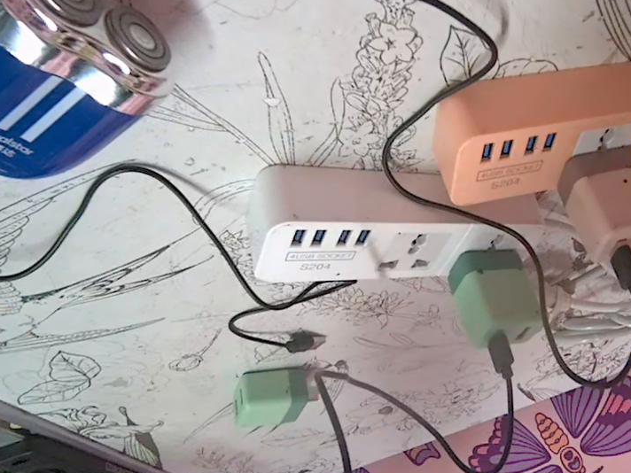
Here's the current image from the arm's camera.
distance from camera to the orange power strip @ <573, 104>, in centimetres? It's roughly 25.9 centimetres from the lens.
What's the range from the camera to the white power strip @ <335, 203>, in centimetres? Estimated at 29.1 centimetres.
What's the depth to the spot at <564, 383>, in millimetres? The spot at <564, 383> sits about 687 millimetres away.
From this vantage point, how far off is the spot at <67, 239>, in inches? The spot at <67, 239> sits about 12.5 inches away.
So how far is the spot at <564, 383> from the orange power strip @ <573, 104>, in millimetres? My estimate is 520 millimetres.
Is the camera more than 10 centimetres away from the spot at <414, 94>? Yes
